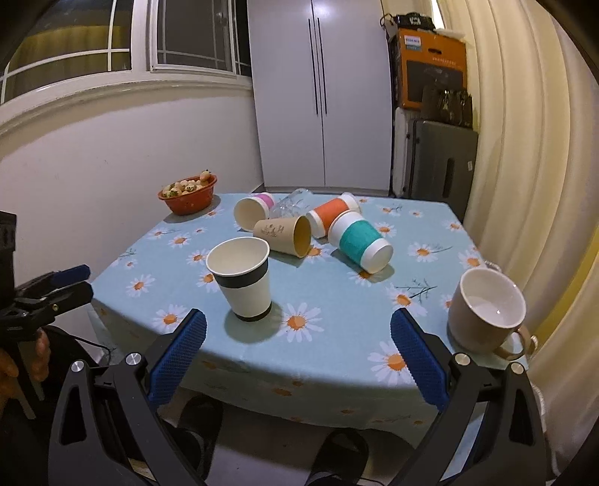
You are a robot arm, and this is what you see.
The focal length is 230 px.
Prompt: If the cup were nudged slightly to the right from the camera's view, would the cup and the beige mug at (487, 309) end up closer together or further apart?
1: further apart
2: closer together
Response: 2

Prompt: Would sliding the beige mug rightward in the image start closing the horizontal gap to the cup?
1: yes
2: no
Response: 2

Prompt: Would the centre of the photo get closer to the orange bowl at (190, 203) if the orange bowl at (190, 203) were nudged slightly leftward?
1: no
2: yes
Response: 1

